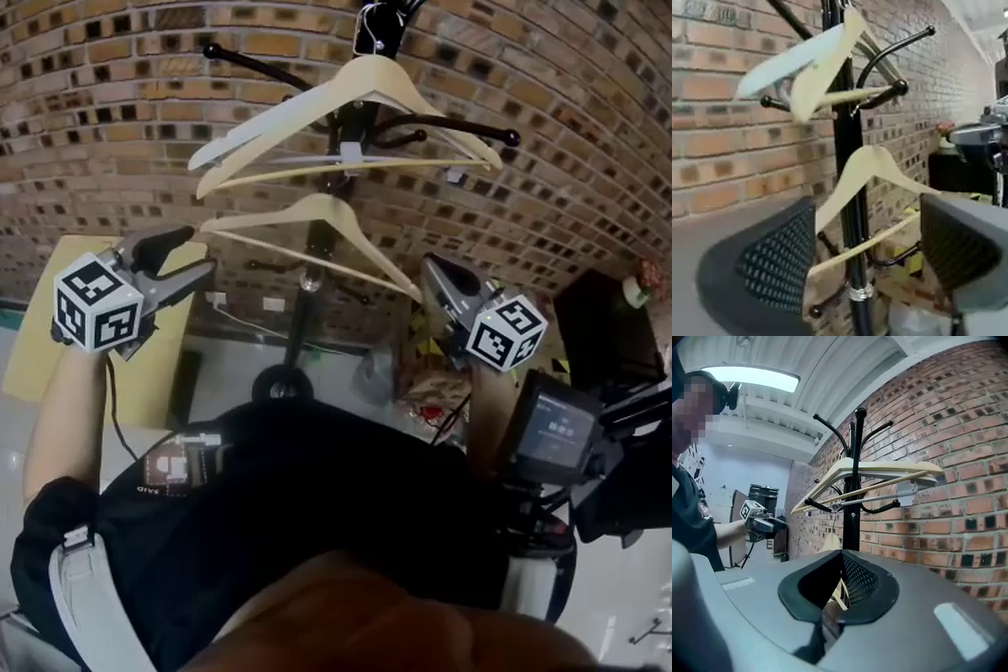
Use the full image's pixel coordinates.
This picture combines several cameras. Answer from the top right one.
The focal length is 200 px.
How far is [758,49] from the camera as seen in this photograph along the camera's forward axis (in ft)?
1.449

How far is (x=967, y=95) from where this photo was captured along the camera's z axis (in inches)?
80.13

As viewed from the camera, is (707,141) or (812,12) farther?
(812,12)

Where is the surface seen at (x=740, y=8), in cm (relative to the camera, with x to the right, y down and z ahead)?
(-26.7, -37.0, 37.8)

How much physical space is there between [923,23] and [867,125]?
1009mm

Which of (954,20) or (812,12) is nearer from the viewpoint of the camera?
(812,12)

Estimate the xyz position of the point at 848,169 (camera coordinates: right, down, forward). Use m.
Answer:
(0.012, 0.003, 0.292)

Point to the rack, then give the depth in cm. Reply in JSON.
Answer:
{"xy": [846, 144], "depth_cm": 33.3}

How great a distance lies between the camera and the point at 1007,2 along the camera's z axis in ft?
5.731

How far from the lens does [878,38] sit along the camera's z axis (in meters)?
0.764

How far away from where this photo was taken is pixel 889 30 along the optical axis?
0.814 m

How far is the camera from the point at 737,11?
376 millimetres

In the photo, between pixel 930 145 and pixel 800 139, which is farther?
pixel 930 145

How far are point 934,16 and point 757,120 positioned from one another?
168.9cm

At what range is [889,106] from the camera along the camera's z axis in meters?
0.876

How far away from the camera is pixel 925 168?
1.214m

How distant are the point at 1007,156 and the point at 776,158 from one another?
21.13 inches

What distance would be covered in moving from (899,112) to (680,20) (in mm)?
920
